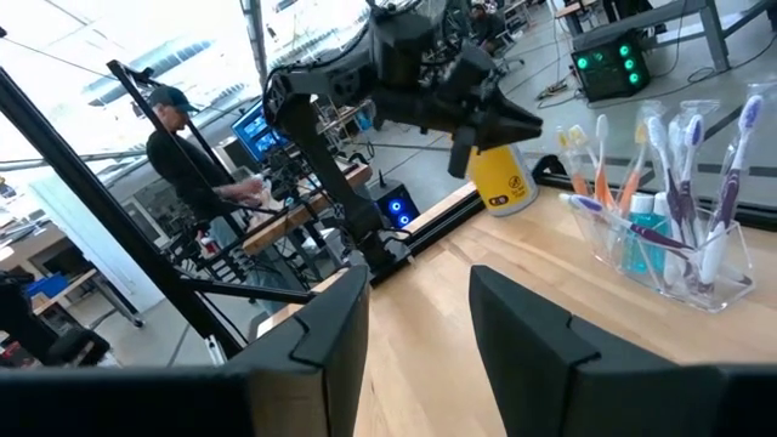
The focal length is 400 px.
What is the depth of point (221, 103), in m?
4.928
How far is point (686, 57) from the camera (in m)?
3.155
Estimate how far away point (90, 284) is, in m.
5.286
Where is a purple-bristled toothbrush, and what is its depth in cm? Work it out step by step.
Location: (730, 192)
Endpoints: (705, 287), (753, 96)
Size in pixels = √((753 - 705)² + (287 - 96)²) = 197 px
Physical size ≈ 17.9 cm
Distance from the camera = focal length × physical size / size in pixels = 400 × 17.9 / 197 = 36.3 cm
